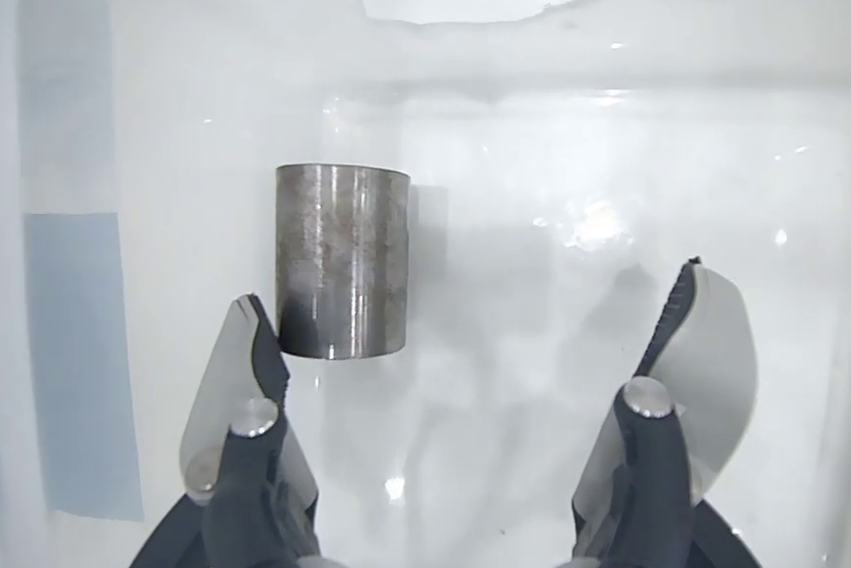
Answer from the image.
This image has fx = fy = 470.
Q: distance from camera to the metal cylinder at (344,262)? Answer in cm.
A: 12.1 cm
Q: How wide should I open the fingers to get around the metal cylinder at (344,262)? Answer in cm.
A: 3.5 cm
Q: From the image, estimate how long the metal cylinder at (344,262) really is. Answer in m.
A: 0.050 m
